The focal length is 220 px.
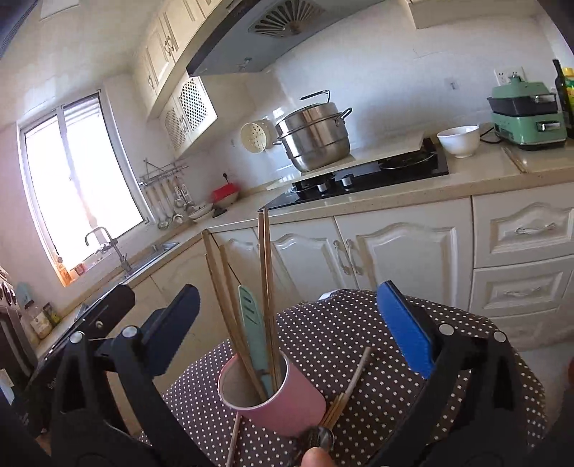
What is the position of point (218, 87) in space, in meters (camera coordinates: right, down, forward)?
(-0.427, -0.812, 1.122)

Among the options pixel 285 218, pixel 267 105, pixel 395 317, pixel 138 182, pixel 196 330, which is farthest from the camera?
pixel 138 182

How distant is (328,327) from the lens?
0.335 metres

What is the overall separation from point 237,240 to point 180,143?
982 millimetres

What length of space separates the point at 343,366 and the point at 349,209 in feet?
1.462

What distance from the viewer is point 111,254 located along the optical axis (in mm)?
1184

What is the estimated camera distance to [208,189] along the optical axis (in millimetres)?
1834

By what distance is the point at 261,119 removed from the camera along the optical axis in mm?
1344

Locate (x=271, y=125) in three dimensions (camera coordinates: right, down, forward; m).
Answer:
(-0.110, -0.618, 1.329)

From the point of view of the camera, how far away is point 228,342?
15.34 inches

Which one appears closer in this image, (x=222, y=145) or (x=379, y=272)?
(x=379, y=272)

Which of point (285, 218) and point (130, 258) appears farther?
point (130, 258)

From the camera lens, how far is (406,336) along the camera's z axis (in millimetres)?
75

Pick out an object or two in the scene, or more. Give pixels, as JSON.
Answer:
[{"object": "metal spoon", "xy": [319, 437]}]

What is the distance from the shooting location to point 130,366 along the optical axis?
0.147 feet

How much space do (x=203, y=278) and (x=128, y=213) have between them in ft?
3.028

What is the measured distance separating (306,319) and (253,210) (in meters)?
0.778

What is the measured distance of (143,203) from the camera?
1477 millimetres
